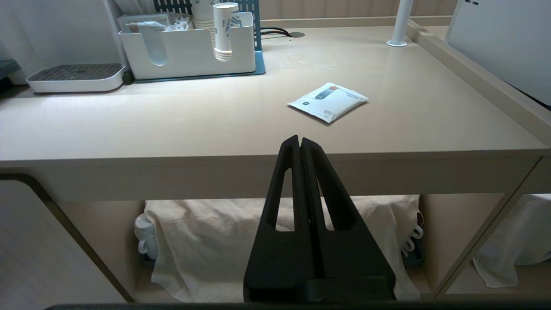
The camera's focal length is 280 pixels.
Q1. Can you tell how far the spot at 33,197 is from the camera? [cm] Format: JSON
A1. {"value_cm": 46}

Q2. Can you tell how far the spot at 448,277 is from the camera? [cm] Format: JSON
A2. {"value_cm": 68}

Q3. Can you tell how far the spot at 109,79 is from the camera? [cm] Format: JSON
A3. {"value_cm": 59}

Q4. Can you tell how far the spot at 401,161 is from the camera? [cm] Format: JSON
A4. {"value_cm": 42}

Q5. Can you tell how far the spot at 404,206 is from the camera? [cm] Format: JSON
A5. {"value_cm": 70}

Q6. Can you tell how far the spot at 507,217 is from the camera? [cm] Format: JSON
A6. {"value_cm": 72}

